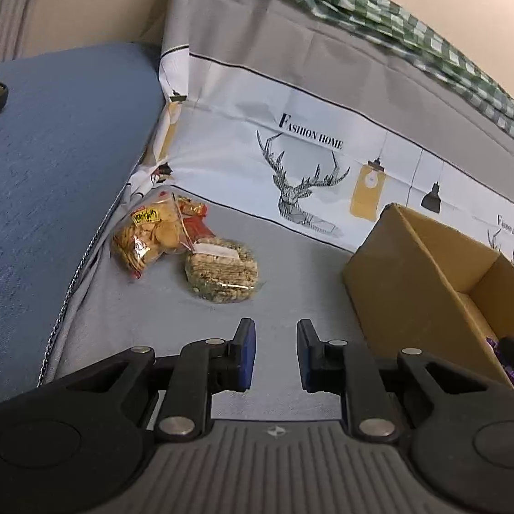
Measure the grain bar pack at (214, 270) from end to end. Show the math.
Actual size ~ 8.1 cm
Edge pixels: (184, 270), (258, 270)
Size in the image = 258 - 184 = 74 px
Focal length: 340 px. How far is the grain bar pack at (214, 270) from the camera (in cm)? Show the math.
Distance = focal length * actual size / size in the image = 340 * 8.1 / 74 = 37.2 cm
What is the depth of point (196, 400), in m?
0.070
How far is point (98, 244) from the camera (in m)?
0.313
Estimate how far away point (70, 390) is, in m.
0.065
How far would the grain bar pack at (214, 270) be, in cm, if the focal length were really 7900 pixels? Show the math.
Distance = focal length * actual size / size in the image = 7900 * 8.1 / 74 = 864.7 cm
